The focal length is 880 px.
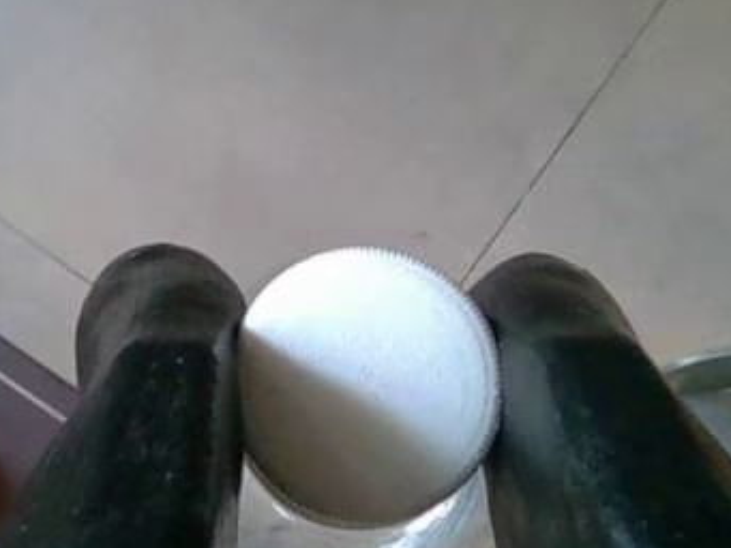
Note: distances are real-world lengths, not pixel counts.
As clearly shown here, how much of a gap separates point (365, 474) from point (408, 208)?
56.7 cm

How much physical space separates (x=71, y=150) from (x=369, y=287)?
644 mm

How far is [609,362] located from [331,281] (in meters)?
0.03

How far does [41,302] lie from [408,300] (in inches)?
26.29

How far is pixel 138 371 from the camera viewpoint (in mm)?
70

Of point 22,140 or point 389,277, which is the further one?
point 22,140

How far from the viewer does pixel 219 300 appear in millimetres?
87

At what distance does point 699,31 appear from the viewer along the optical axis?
0.61m

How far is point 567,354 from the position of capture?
0.250ft

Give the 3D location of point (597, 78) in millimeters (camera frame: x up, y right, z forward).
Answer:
(137, 160, 620)

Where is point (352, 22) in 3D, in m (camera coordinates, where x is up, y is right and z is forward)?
(0.183, -0.010, 0.631)

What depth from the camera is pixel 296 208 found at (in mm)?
653

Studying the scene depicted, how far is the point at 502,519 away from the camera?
8.7 cm

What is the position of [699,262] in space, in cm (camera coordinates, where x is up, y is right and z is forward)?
(0.9, 23.1, 62.5)

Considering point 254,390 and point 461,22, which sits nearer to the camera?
point 254,390

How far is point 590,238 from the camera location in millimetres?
629

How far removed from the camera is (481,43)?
62.3 centimetres

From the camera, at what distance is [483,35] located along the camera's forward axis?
2.041 feet

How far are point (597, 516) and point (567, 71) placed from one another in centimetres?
59.2

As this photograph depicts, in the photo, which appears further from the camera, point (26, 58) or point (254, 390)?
point (26, 58)

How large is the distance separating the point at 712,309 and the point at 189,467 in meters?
0.62
